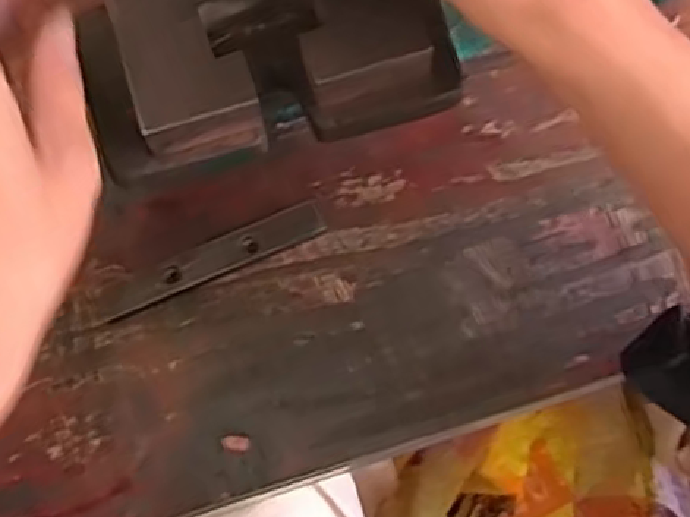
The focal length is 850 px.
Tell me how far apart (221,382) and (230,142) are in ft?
0.37

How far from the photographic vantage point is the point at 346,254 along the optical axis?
1.223ft

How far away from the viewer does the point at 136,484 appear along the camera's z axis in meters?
0.35

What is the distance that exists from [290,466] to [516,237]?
0.14 m

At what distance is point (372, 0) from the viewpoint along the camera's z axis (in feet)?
0.97

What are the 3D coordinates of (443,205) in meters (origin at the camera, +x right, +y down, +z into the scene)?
(0.044, -0.023, 0.378)

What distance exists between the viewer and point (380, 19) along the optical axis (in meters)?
0.30

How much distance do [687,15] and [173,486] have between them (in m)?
0.31

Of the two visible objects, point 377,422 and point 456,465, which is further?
point 456,465

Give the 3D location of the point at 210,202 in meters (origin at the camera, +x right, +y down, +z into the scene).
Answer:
(-0.060, -0.025, 0.380)

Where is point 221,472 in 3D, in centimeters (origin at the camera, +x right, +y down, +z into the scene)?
(-5.1, 8.8, 35.3)

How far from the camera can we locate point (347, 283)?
14.47 inches

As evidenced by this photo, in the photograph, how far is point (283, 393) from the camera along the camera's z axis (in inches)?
14.13

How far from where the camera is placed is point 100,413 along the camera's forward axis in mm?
355

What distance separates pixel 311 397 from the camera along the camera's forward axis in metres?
0.36

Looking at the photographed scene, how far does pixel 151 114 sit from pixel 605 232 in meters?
0.20

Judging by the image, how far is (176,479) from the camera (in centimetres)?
35.1

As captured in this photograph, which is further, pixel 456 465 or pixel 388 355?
pixel 456 465

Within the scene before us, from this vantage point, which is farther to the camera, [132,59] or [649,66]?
[132,59]

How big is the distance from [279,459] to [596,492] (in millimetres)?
320

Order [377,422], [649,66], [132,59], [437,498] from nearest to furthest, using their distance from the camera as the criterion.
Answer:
[649,66] → [132,59] → [377,422] → [437,498]

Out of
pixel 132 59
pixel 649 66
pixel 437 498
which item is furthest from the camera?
pixel 437 498

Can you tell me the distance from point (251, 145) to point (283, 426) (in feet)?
0.40
